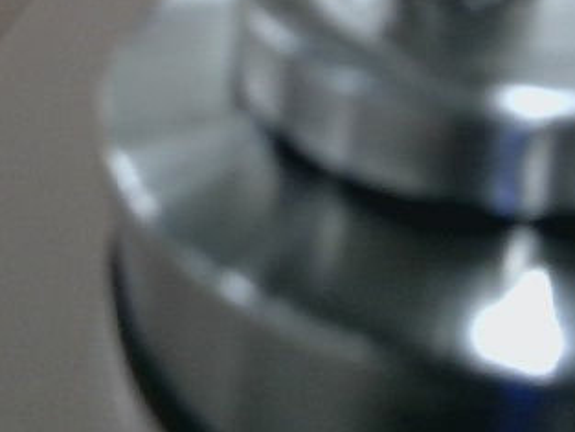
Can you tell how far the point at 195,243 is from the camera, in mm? About 133 millimeters.
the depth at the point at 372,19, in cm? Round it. About 14 centimeters.
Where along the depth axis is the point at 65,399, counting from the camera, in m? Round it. About 0.23 meters.
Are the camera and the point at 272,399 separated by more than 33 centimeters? No.
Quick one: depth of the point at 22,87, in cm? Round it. About 34 centimeters.
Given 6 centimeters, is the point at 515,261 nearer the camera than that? No.
